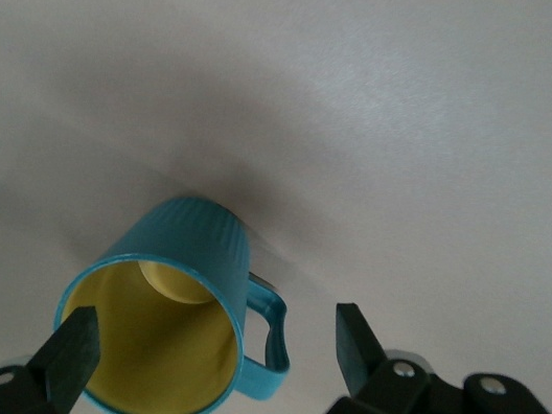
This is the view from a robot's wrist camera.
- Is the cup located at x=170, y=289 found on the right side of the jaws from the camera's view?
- no
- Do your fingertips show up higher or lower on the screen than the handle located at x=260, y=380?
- higher
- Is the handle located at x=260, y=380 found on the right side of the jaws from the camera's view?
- yes
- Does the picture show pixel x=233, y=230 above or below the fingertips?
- above
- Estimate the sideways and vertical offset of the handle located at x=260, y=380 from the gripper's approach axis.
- 19 mm right; 51 mm down
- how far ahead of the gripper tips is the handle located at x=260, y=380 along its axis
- roughly 30 mm
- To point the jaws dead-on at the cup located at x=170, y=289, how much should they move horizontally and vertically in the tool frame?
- 34 mm left; 29 mm down
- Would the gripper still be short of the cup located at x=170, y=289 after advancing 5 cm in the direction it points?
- yes
